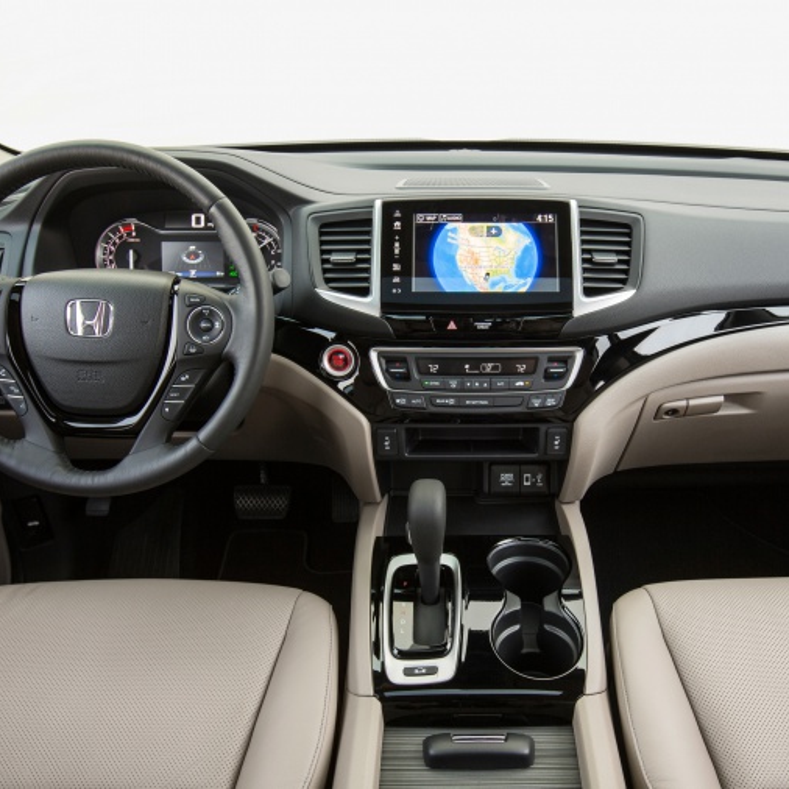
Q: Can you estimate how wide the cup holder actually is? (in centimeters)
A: Best guess: 8.5 cm.
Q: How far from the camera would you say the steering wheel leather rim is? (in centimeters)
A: Approximately 114.2 cm.
